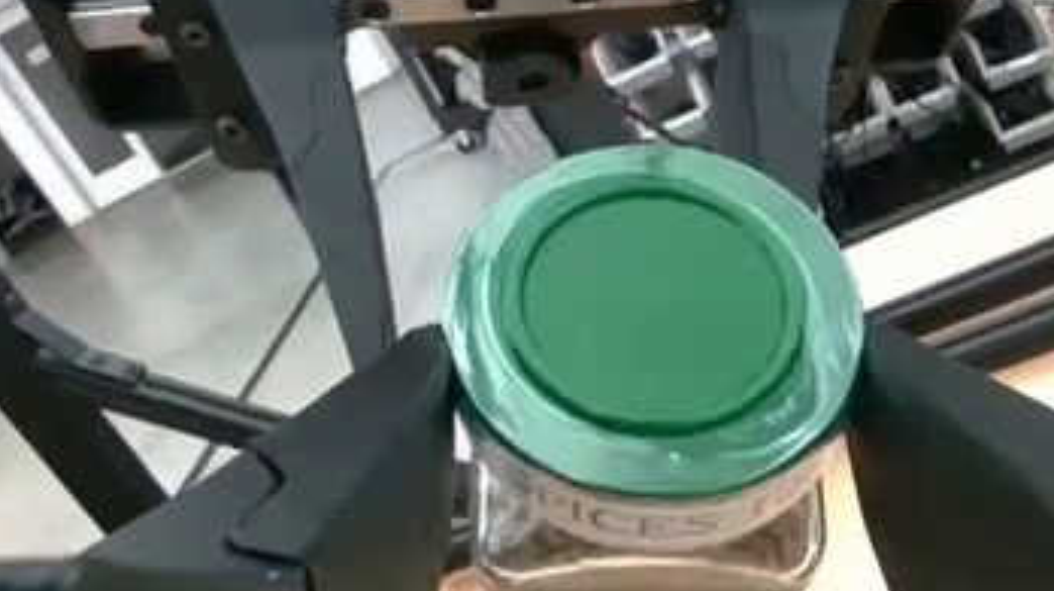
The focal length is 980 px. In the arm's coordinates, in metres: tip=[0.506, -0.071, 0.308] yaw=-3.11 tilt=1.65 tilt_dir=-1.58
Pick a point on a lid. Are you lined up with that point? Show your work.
Lid: pixel (646, 319)
Going straight down, the gripper lands at: (646, 362)
Offset right in the image ≈ 0.003 m
Offset up in the image ≈ -0.007 m, after correcting for the viewing angle (in raw pixels, the point is above the landing spot)
Image right, in the arm's axes = (cos(yaw), sin(yaw)) = (cos(-3.11), sin(-3.11)) = (-1.000, -0.032)
Image up, in the arm's axes = (-sin(yaw), cos(yaw)) = (0.032, -1.000)
Move = offset right · image right + offset up · image up = 0.003 · (-1.000, -0.032) + (-0.007) · (0.032, -1.000) = (-0.003, 0.007) m
New position = tip + move = (0.506, -0.071) + (-0.003, 0.007) = (0.503, -0.064) m
Length of the move = √((-0.003)² + 0.007²) = 0.008 m
Lined up (within 0.02 m)? 0.008 < 0.02, so yes
